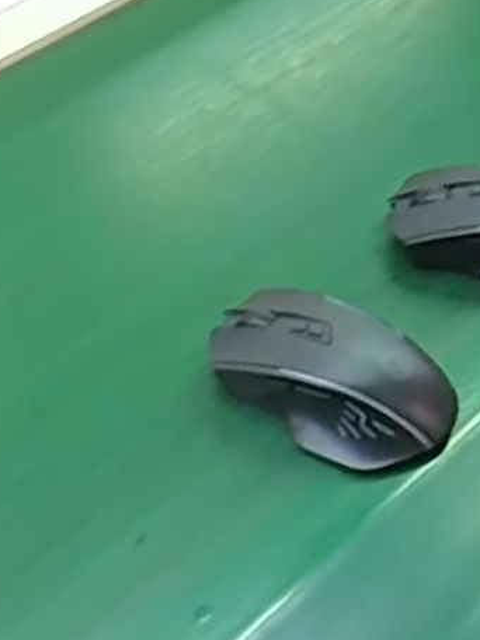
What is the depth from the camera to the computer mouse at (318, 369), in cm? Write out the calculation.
Edges: (225, 312), (443, 447)
Real size parallel to the image plane ≈ 12.1 cm
Size in pixels = √((443 − 225)² + (447 − 312)²) = 256 px
Focal length ≈ 990 px
Distance from the camera = focal length × real size / size in pixels = 990 × 12.1 / 256 = 46.8 cm
